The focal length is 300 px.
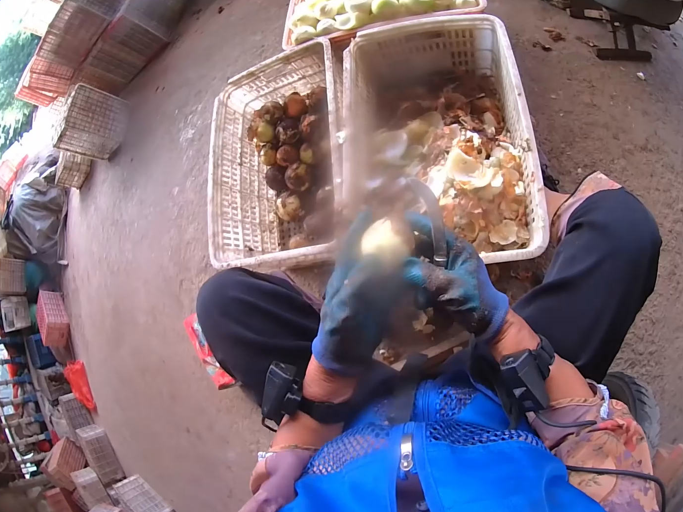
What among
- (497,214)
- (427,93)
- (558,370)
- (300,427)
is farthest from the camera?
(427,93)

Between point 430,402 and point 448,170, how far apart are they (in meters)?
0.38

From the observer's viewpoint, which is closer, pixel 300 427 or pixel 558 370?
pixel 558 370

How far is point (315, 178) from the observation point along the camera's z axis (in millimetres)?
856

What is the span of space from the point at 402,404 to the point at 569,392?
0.632 ft

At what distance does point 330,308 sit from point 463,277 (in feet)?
0.45

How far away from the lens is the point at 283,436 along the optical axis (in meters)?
0.33

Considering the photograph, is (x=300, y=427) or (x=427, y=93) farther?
(x=427, y=93)

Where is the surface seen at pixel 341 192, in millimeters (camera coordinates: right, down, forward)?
(-2, -113, 537)

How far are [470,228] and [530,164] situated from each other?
0.495 feet

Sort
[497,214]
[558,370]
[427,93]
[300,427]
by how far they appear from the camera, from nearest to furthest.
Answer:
1. [558,370]
2. [300,427]
3. [497,214]
4. [427,93]

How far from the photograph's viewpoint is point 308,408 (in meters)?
0.32

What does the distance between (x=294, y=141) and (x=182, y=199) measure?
594 millimetres

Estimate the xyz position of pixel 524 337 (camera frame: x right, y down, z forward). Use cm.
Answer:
(18.9, 8.5, 26.6)

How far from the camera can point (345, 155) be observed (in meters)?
0.54

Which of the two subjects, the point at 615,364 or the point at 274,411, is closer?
the point at 274,411

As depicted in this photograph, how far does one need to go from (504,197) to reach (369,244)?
0.33 meters

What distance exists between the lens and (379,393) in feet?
1.43

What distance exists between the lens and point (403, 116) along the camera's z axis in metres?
0.66

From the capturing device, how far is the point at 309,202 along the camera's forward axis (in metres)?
0.87

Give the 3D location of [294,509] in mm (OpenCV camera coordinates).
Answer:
(-46, 202, 179)

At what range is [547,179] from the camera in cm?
53.2

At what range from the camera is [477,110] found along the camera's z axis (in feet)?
1.89
